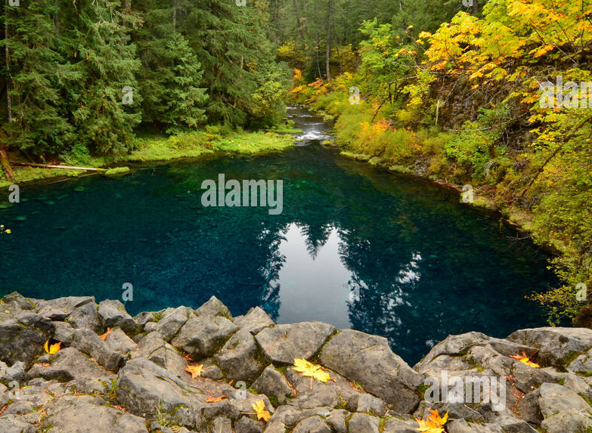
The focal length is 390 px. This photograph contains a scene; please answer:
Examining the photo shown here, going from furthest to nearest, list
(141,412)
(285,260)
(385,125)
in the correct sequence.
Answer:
(385,125) → (285,260) → (141,412)

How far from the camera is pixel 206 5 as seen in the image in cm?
2911

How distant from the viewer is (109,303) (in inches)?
299

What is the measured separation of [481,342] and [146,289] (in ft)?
27.3

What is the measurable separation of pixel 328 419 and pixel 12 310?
5.09m

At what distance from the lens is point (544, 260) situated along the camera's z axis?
14003 millimetres

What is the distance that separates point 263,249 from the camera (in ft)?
46.8

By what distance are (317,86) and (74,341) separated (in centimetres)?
4889

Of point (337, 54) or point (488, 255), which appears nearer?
point (488, 255)

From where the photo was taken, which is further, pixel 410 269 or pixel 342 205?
pixel 342 205

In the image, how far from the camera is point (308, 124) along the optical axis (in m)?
39.9

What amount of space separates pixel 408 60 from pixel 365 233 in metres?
15.8

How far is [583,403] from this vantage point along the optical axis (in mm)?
4962

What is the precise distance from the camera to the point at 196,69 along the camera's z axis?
1102 inches

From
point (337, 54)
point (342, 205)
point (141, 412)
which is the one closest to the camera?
point (141, 412)

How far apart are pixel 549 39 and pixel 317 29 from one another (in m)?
47.0

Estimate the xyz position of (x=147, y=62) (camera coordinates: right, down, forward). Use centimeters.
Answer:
(-1044, -1061, 2639)

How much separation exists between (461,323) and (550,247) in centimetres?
647

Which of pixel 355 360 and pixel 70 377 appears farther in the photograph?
pixel 355 360

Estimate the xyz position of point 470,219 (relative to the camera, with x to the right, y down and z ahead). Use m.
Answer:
(7.01, 0.18, 17.55)

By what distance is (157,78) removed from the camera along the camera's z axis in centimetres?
2657

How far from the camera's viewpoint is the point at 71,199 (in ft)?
55.4

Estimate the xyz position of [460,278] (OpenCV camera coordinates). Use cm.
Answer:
(487, 193, 1281)
